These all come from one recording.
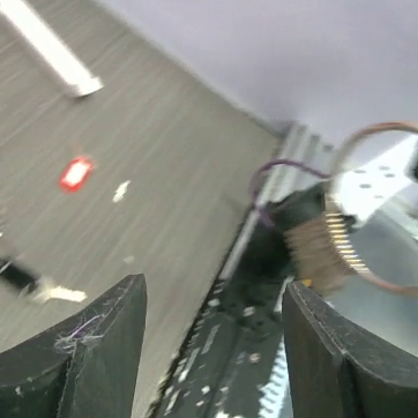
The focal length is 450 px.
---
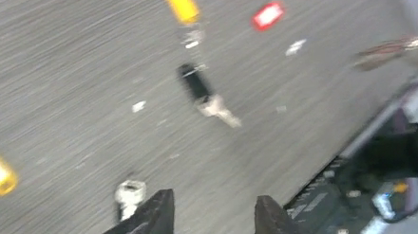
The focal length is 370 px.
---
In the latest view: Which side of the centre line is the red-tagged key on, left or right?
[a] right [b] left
[a] right
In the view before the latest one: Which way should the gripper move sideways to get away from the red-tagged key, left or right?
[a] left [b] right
[b] right
